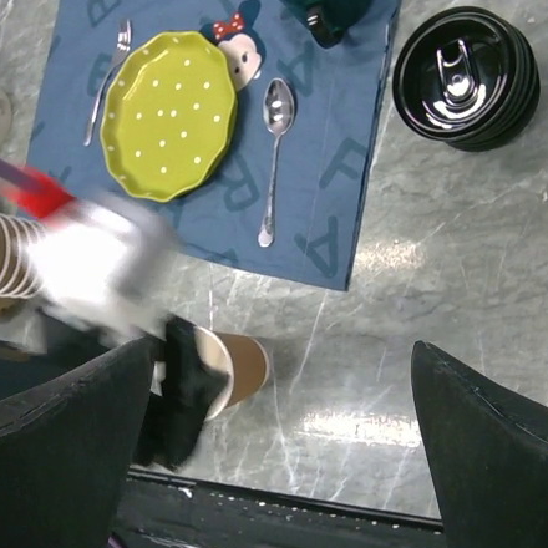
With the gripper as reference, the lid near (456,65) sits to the right.
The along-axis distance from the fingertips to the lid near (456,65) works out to 0.279 m.
